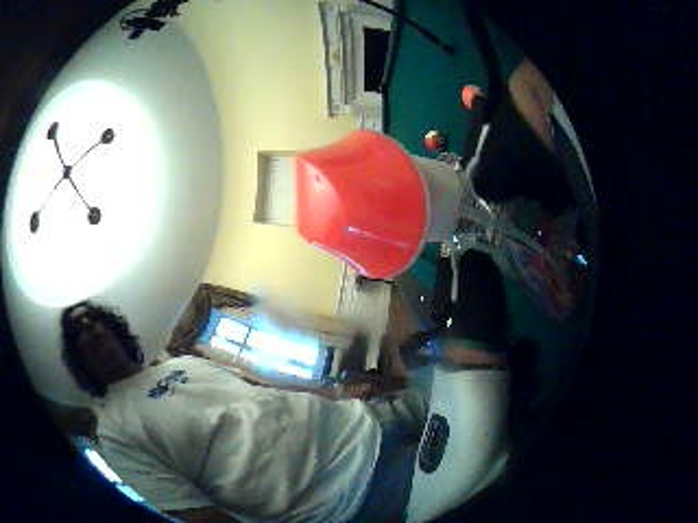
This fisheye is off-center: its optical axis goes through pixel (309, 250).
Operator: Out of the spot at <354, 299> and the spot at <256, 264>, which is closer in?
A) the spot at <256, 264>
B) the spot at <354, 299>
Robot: B)
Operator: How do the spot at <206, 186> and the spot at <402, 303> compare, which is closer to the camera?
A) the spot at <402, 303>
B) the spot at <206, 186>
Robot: A)
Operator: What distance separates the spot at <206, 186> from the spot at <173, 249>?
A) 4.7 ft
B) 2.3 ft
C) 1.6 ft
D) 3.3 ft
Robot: A)
